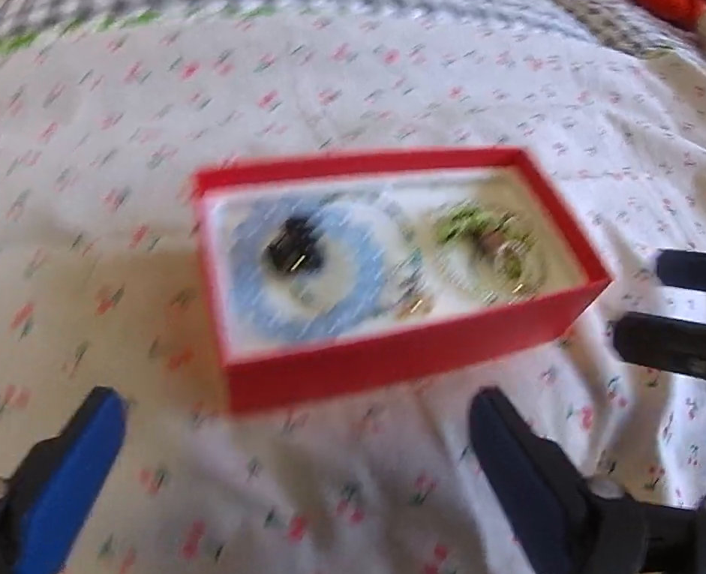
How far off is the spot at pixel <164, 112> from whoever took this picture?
About 277 mm.
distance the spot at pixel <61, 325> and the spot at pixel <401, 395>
About 158 mm.
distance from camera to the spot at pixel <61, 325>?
About 179 mm.
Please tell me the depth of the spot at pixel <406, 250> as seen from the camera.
About 203 mm.
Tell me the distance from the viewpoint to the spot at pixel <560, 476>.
About 79 mm.
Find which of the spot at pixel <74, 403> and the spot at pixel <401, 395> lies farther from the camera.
The spot at pixel <401, 395>.
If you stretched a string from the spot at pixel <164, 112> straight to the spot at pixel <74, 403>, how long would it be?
About 204 mm.
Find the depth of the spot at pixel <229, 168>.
About 188 mm.
